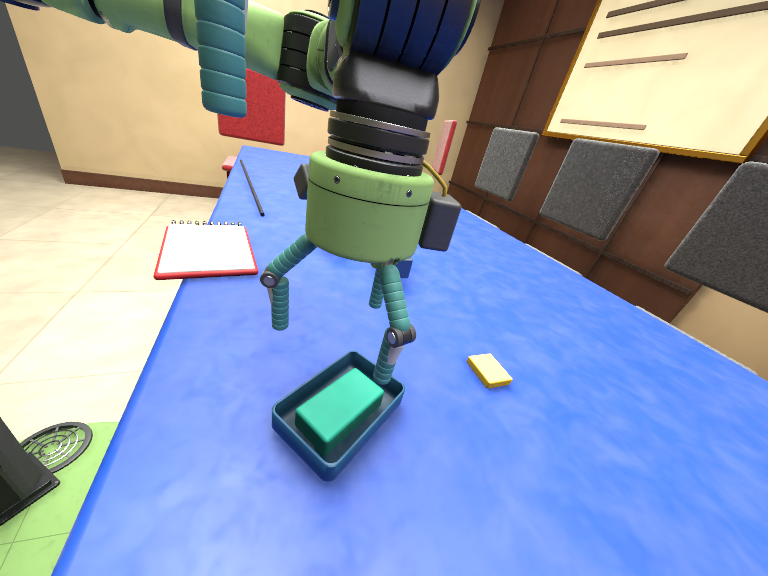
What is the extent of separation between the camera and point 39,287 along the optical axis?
4.688 feet

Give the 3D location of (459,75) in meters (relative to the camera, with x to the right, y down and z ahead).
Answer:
(0.856, -2.409, 3.233)

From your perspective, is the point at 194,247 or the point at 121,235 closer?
the point at 194,247

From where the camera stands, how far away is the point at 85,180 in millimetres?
2640

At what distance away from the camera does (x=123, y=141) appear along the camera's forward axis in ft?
8.530

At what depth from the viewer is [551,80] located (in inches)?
96.58

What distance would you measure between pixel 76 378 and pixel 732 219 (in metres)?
2.619

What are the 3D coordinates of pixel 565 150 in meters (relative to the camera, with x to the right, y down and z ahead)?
(1.491, -1.130, 2.343)

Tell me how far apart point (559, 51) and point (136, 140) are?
12.481 feet

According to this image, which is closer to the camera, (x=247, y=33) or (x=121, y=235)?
(x=247, y=33)

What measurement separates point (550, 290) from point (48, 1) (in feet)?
3.152

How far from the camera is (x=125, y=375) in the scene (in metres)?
1.116

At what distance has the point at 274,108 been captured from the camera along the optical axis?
7.259 ft

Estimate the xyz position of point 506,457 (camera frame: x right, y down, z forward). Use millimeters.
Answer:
(139, 192, 324)

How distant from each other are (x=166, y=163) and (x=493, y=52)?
356.8 cm

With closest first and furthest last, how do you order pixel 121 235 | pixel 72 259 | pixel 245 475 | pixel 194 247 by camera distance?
pixel 245 475 < pixel 194 247 < pixel 72 259 < pixel 121 235

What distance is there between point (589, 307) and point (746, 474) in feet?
1.336

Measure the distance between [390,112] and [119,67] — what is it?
3.553 m

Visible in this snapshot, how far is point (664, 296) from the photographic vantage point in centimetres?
176.8

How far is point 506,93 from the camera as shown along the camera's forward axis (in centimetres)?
291.0

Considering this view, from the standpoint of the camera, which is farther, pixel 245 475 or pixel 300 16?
pixel 300 16

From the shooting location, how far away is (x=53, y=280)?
4.894 ft

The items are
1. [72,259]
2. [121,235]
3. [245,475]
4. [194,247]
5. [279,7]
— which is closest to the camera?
[245,475]
